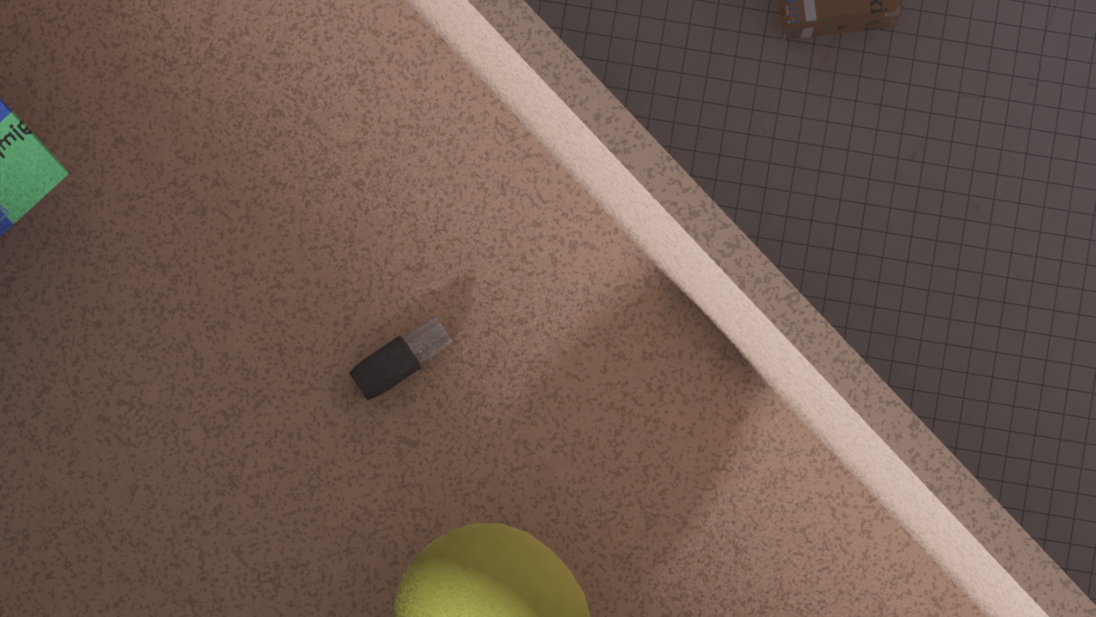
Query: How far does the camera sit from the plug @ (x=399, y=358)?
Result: 150 cm
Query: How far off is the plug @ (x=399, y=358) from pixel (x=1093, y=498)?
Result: 26 cm
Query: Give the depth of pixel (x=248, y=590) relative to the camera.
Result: 151 cm
